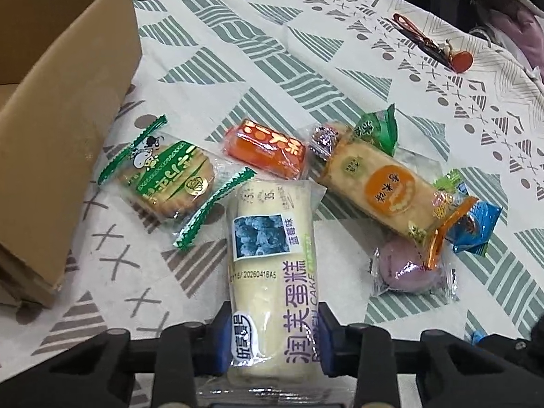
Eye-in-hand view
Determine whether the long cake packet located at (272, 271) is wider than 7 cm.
No
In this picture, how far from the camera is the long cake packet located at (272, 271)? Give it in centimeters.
Roughly 14.5 cm from the viewpoint.
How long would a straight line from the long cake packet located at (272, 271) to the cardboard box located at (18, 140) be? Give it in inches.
Around 4.6 in, point to point.
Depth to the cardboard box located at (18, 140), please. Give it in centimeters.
10.2 cm, roughly.
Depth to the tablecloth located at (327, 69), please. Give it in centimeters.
Around 33.0 cm.
